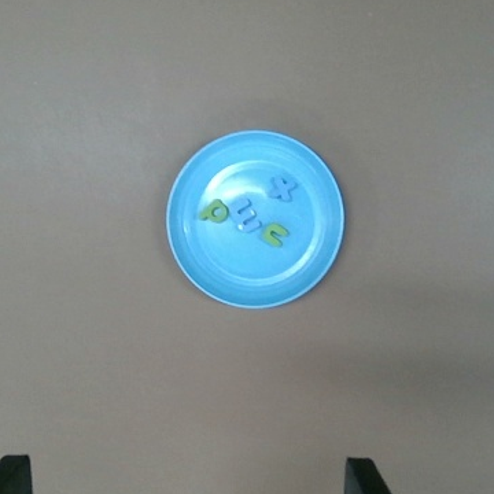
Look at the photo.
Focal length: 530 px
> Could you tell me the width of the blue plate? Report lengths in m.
About 0.200 m
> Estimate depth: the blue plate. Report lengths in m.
About 0.615 m
